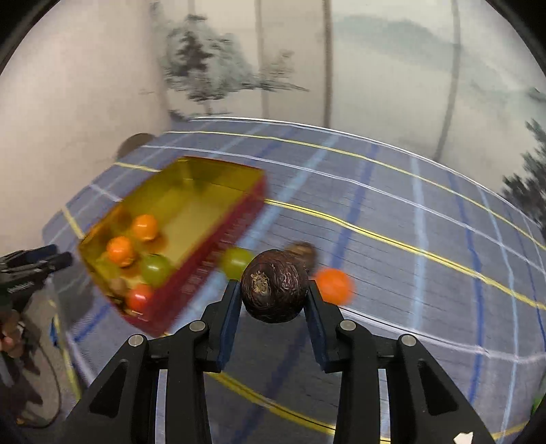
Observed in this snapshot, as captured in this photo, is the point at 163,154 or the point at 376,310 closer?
the point at 376,310

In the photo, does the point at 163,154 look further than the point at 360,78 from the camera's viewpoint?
No

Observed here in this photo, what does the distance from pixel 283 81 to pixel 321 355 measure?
1125 mm

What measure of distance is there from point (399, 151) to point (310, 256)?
41.3 cm

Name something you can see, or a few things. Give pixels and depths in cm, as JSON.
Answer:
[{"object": "red tin", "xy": [218, 246], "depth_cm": 21.7}, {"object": "dark brown wrinkled fruit", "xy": [275, 285], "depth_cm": 10.0}]

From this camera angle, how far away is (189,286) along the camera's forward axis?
0.630ft

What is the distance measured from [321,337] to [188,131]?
68.5 cm

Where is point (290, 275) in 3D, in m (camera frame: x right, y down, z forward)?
(0.010, 0.022, 0.103)

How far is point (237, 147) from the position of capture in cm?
44.3

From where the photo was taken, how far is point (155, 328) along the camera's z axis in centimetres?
16.1

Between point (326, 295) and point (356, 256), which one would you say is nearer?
point (326, 295)

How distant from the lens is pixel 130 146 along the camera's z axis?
1299mm

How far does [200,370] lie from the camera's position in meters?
0.060

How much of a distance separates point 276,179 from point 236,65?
3.662 feet

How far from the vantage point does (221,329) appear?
77 mm

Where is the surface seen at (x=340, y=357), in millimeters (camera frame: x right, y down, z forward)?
(25, 46, 64)

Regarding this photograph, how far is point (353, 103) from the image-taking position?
0.674 m

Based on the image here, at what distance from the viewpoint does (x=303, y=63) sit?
0.694m
